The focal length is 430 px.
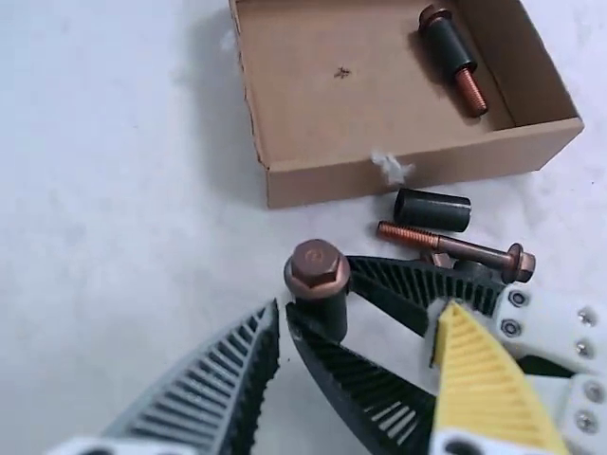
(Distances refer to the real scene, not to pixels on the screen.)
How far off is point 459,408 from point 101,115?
0.224 meters

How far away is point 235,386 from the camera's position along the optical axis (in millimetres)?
92

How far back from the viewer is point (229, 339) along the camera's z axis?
0.353 feet

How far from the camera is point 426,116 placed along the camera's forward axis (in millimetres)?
237

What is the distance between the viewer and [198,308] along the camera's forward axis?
19.2 centimetres

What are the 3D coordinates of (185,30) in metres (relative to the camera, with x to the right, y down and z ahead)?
(-0.071, -0.118, 0.257)

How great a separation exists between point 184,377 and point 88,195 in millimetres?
151

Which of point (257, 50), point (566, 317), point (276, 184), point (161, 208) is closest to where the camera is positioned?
point (566, 317)

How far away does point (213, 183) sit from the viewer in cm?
21.8

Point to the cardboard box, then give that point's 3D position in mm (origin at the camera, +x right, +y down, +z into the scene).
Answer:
[408, 171], at (46, -25, 191)

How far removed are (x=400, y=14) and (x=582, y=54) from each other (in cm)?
11.6

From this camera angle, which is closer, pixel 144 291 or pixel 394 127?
pixel 144 291

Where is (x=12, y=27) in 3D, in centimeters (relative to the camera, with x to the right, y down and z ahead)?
(-17.3, -11.9, 25.2)

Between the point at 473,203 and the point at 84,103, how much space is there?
0.213 metres

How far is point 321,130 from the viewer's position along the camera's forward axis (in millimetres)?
229

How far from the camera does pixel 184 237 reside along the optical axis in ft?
0.675

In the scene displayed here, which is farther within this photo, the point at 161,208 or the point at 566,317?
the point at 161,208

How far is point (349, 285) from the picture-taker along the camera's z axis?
13.7 centimetres
